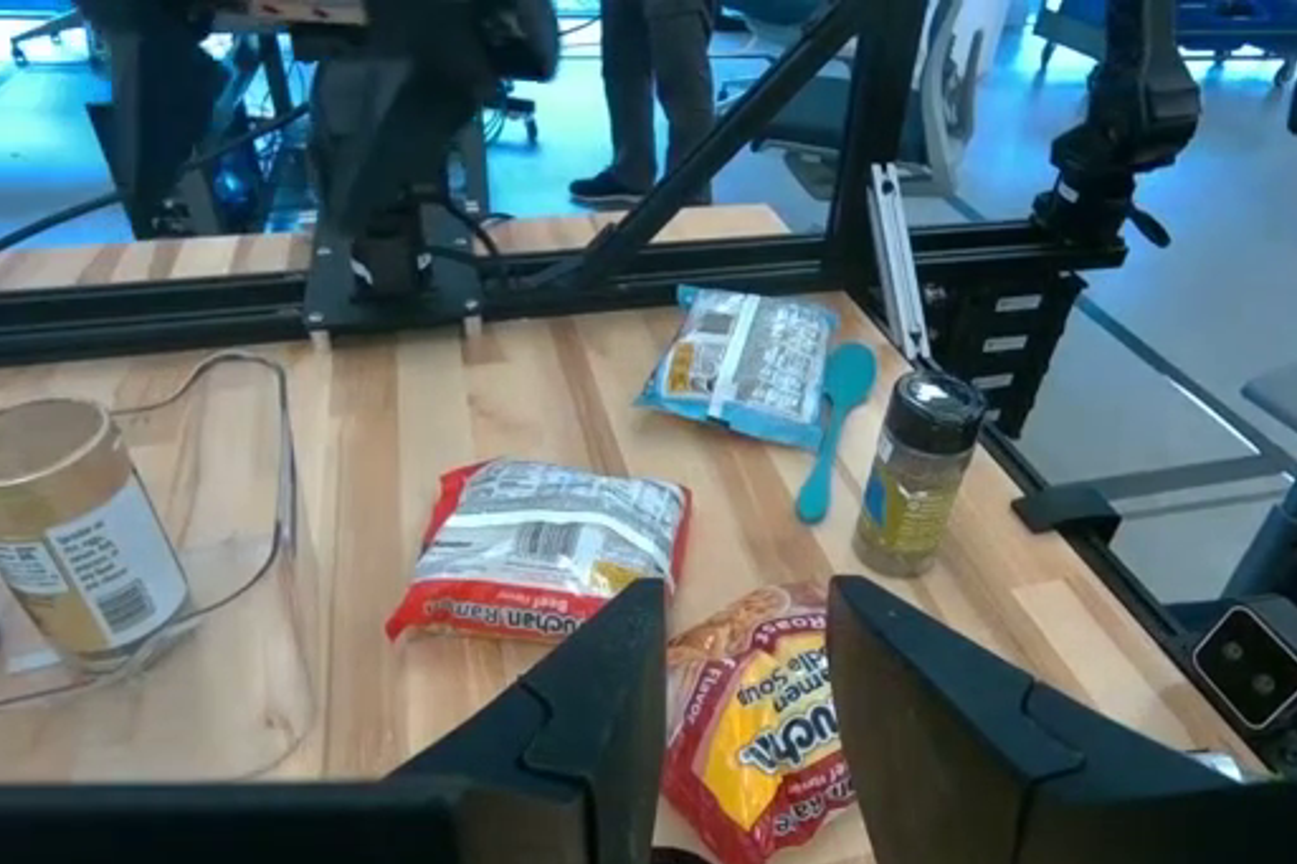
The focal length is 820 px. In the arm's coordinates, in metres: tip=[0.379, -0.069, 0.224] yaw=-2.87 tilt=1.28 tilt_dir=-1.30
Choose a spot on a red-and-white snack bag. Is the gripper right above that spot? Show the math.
Red-and-white snack bag: at (756, 768)
Where the gripper would land: below the picture
Error right in the picture ~ 0.020 m
Error up in the picture ~ 0.097 m
Picture right, in the arm's axes = (cos(yaw), sin(yaw)) = (cos(-2.87), sin(-2.87)) = (-0.963, -0.268)
Picture up, in the arm's axes = (-sin(yaw), cos(yaw)) = (0.268, -0.963)
Move = error right * picture right + error up * picture up = 0.020 * (-0.963, -0.268) + 0.097 * (0.268, -0.963) = (0.007, -0.099) m
Goal = tip + move = (0.379, -0.069) + (0.007, -0.099) = (0.386, -0.168) m
Distance to move = sqrt(0.007**2 + (-0.099)**2) = 0.099 m
Lined up (within 0.02 m)? 0.099 >= 0.02, so no
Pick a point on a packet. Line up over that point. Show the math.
Packet: at (738, 376)
Where the gripper would land: below the picture
Error right in the picture ~ 0.027 m
Error up in the picture ~ 0.371 m
Picture right, in the arm's axes = (cos(yaw), sin(yaw)) = (cos(-2.87), sin(-2.87)) = (-0.963, -0.268)
Picture up, in the arm's axes = (-sin(yaw), cos(yaw)) = (0.268, -0.963)
Move = error right * picture right + error up * picture up = 0.027 * (-0.963, -0.268) + 0.371 * (0.268, -0.963) = (0.073, -0.365) m
Goal = tip + move = (0.379, -0.069) + (0.073, -0.365) = (0.452, -0.434) m
Distance to move = sqrt(0.073**2 + (-0.365)**2) = 0.372 m
Lined up to begin with (within 0.02 m)? 0.372 >= 0.02, so no
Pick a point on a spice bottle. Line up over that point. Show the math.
Spice bottle: at (936, 406)
Where the gripper would land: below the picture
Error right in the picture ~ 0.109 m
Error up in the picture ~ 0.247 m
Picture right, in the arm's axes = (cos(yaw), sin(yaw)) = (cos(-2.87), sin(-2.87)) = (-0.963, -0.268)
Picture up, in the arm's axes = (-sin(yaw), cos(yaw)) = (0.268, -0.963)
Move = error right * picture right + error up * picture up = 0.109 * (-0.963, -0.268) + 0.247 * (0.268, -0.963) = (-0.039, -0.267) m
Goal = tip + move = (0.379, -0.069) + (-0.039, -0.267) = (0.340, -0.336) m
Distance to move = sqrt((-0.039)**2 + (-0.267)**2) = 0.270 m
Lined up to begin with (within 0.02 m)? 0.270 >= 0.02, so no
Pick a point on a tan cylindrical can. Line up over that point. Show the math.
Tan cylindrical can: at (39, 482)
Where the gripper would land: below the picture
Error right in the picture ~ -0.248 m
Error up in the picture ~ 0.159 m
Picture right, in the arm's axes = (cos(yaw), sin(yaw)) = (cos(-2.87), sin(-2.87)) = (-0.963, -0.268)
Picture up, in the arm's axes = (-sin(yaw), cos(yaw)) = (0.268, -0.963)
Move = error right * picture right + error up * picture up = -0.248 * (-0.963, -0.268) + 0.159 * (0.268, -0.963) = (0.281, -0.087) m
Goal = tip + move = (0.379, -0.069) + (0.281, -0.087) = (0.660, -0.156) m
Distance to move = sqrt(0.281**2 + (-0.087)**2) = 0.294 m
Lined up to begin with (within 0.02 m)? 0.294 >= 0.02, so no
